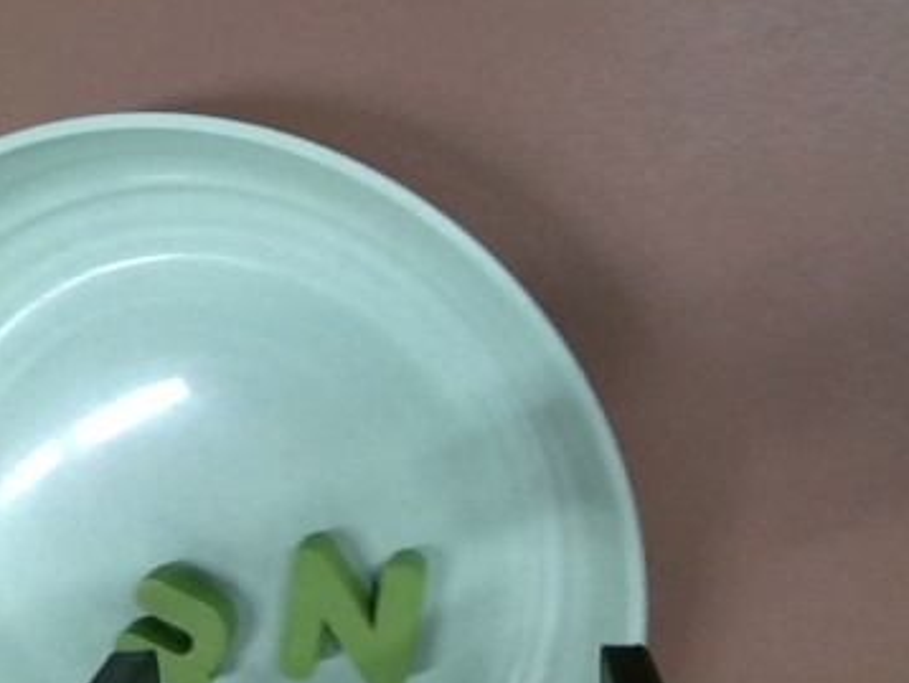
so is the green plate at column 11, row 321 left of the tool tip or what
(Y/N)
Y
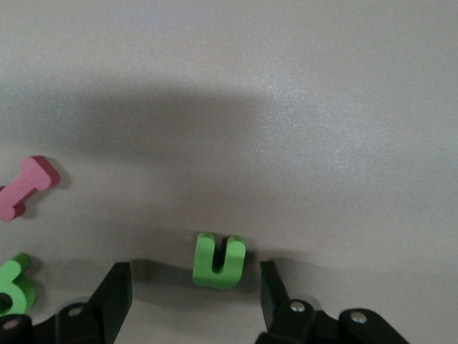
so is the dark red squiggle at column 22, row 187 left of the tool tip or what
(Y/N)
Y
